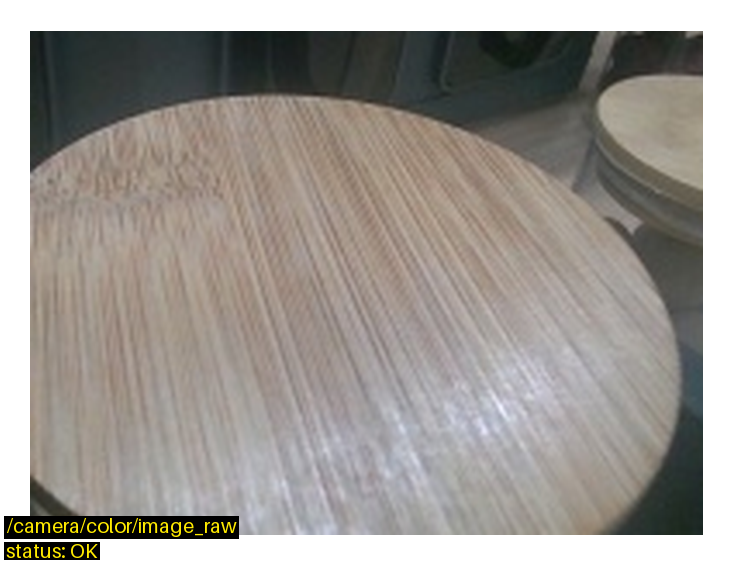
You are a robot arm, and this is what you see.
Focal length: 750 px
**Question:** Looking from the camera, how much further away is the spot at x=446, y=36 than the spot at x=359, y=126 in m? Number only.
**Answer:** 0.186

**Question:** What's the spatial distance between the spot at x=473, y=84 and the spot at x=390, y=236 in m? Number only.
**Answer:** 0.248

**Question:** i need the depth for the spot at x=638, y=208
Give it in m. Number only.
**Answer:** 0.166

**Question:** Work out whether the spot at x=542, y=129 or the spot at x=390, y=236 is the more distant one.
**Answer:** spot at x=542, y=129

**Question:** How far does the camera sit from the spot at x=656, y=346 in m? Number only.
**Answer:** 0.075

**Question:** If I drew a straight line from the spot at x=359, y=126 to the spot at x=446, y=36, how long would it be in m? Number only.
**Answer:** 0.200

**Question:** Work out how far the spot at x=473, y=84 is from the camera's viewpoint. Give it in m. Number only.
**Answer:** 0.315

